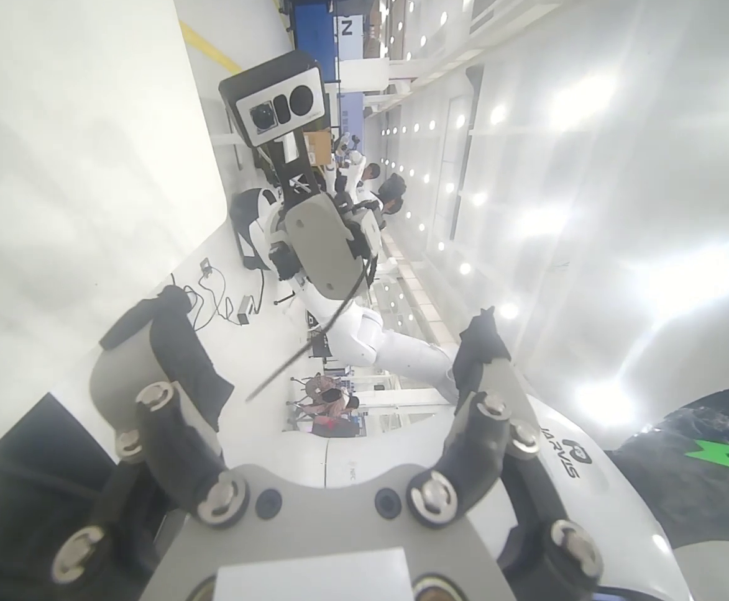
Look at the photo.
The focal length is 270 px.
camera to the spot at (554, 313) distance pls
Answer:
15.8ft
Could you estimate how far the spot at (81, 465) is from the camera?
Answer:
1.7ft
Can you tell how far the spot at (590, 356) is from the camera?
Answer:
14.4ft
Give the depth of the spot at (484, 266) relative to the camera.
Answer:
20.2ft
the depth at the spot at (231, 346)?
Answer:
7.0ft
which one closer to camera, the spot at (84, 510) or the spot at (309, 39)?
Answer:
the spot at (84, 510)
